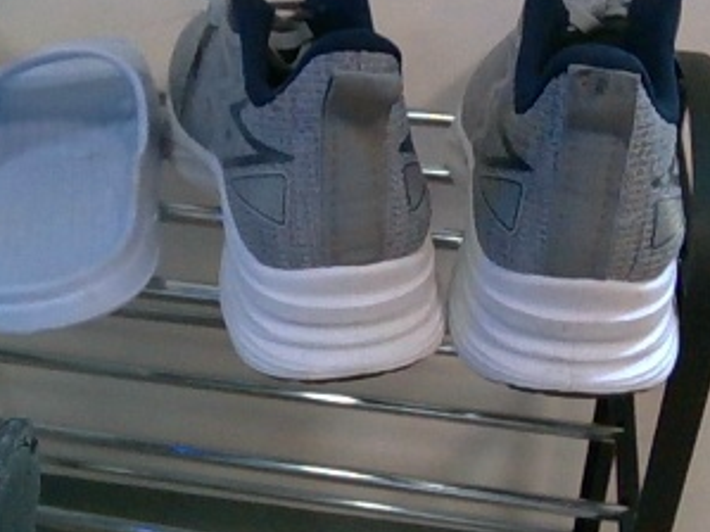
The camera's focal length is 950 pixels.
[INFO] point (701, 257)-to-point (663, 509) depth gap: 0.084 m
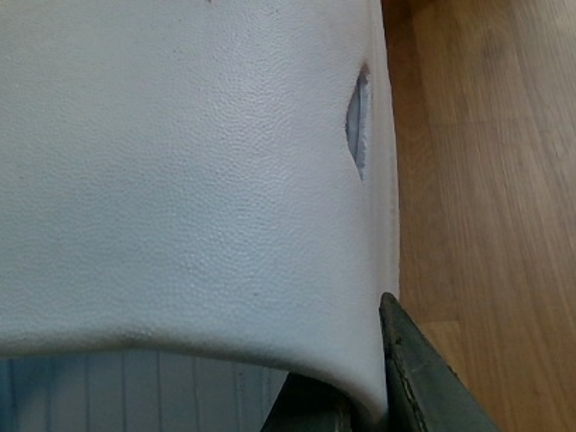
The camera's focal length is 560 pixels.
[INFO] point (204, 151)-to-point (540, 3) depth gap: 0.575 m
